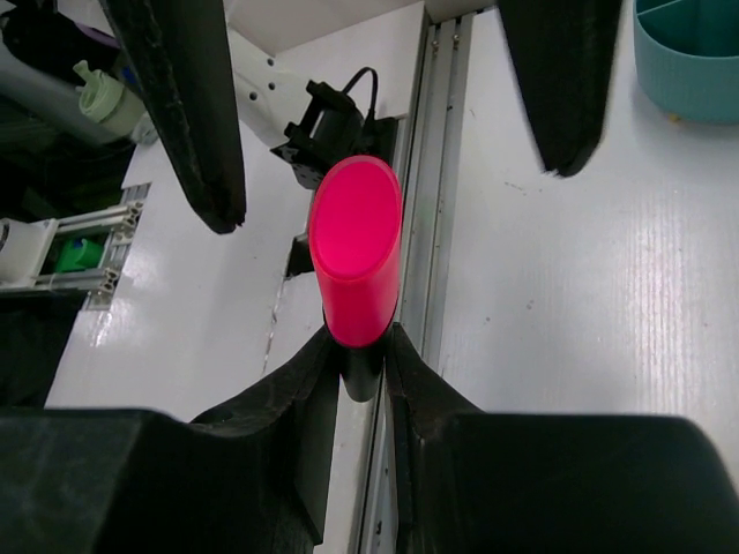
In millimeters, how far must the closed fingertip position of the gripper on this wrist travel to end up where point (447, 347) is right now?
297

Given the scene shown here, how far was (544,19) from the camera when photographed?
72mm

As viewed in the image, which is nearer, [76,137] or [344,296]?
[344,296]

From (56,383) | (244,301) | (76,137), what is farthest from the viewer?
(76,137)

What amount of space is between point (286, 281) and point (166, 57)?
507 mm

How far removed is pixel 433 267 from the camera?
0.474m

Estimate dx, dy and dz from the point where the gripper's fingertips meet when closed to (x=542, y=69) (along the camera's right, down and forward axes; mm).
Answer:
(33, -53, -73)

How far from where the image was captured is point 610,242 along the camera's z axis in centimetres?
39.6

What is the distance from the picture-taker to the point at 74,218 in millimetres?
845

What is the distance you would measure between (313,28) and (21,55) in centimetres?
220.3

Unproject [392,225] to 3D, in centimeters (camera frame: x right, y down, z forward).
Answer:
(0.2, -0.8, 7.3)

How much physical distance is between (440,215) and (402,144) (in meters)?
0.117

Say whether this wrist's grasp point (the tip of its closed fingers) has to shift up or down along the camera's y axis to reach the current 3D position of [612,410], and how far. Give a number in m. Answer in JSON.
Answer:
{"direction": "down", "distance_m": 0.087}

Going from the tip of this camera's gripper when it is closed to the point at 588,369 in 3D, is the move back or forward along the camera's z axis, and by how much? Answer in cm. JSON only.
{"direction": "forward", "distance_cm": 21.9}

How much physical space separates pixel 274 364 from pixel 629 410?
361 mm

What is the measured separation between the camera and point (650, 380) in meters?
0.345

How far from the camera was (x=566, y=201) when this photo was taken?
0.430m

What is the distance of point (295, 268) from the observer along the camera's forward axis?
0.563 meters

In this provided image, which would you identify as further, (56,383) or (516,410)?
(56,383)

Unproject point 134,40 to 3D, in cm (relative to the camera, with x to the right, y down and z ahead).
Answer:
(-3.4, -3.2, 6.2)

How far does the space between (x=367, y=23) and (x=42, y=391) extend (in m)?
0.825

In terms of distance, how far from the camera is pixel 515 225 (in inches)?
17.54

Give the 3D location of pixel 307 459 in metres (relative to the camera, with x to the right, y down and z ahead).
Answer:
(-0.012, 0.032, 0.078)

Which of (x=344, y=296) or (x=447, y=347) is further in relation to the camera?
(x=447, y=347)

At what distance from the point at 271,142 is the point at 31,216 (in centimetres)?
273.4

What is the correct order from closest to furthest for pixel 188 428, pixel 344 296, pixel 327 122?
pixel 188 428
pixel 344 296
pixel 327 122

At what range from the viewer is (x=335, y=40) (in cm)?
68.7
